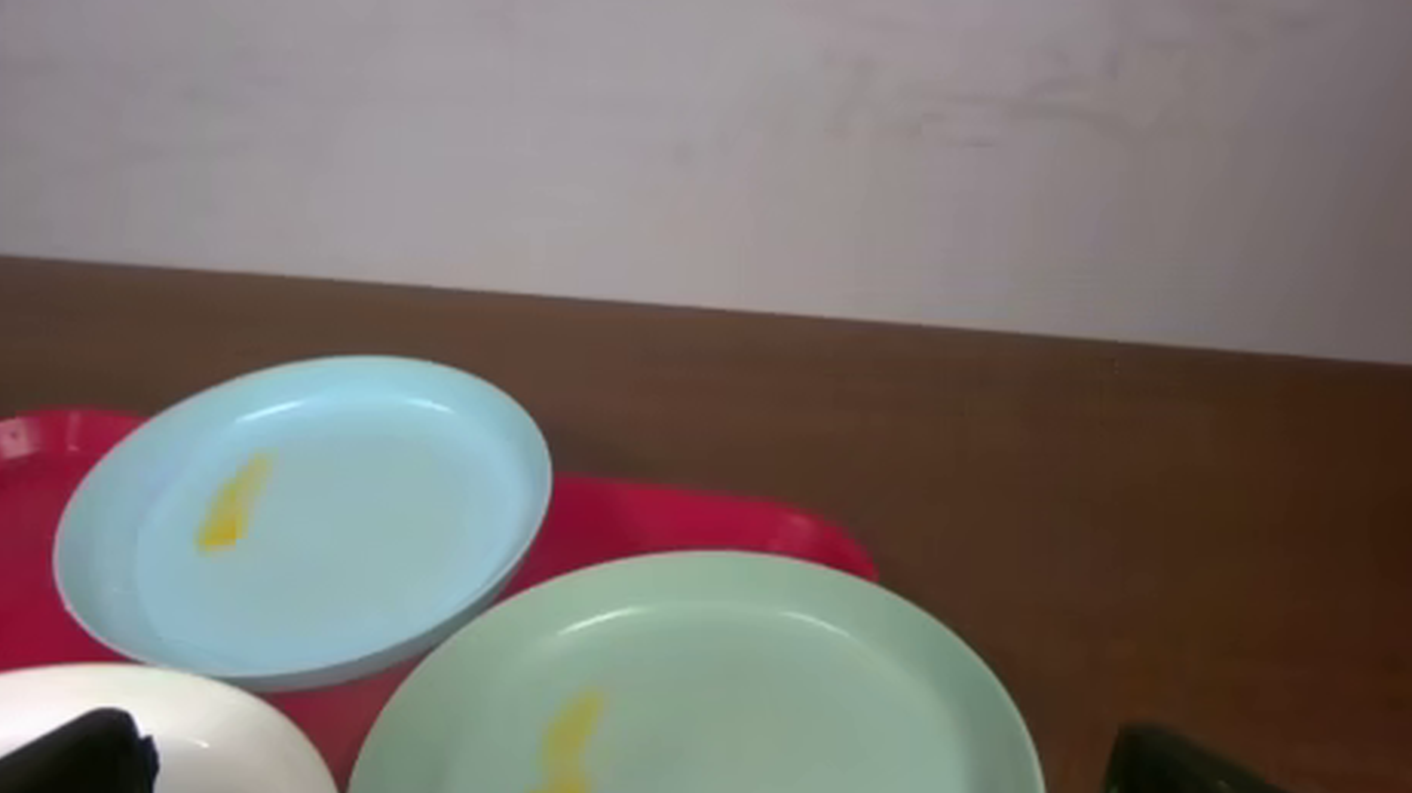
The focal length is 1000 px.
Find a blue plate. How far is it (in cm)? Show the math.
Location: (298, 528)
Opposite edges: (58, 587), (548, 464)
Apparent size = sqrt((548 - 58)^2 + (587 - 464)^2) = 505 px
Real size ≈ 18.4 cm
Depth = focal length * real size / apparent size = 1000 * 18.4 / 505 = 36.4 cm
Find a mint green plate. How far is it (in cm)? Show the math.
Location: (699, 760)
Opposite edges: (362, 754), (1033, 754)
Apparent size = 1033 - 362 = 671 px
Real size ≈ 18.5 cm
Depth = focal length * real size / apparent size = 1000 * 18.5 / 671 = 27.6 cm
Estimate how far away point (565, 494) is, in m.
0.426
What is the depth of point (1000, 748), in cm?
27.1
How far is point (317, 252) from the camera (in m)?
0.669
